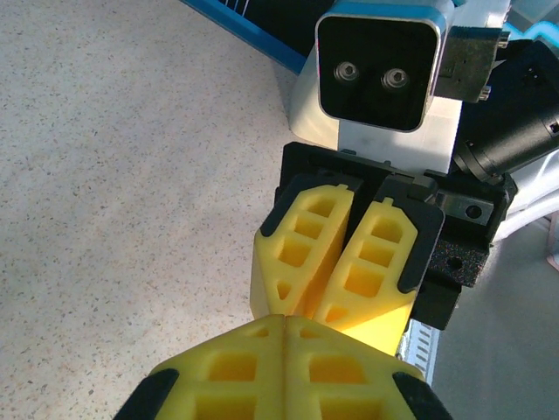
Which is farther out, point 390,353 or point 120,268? point 120,268
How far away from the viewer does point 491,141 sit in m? 0.182
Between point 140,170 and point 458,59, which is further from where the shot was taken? point 140,170
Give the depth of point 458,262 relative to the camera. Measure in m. 0.147
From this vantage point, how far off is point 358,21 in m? 0.113
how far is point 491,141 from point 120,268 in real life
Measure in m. 0.340
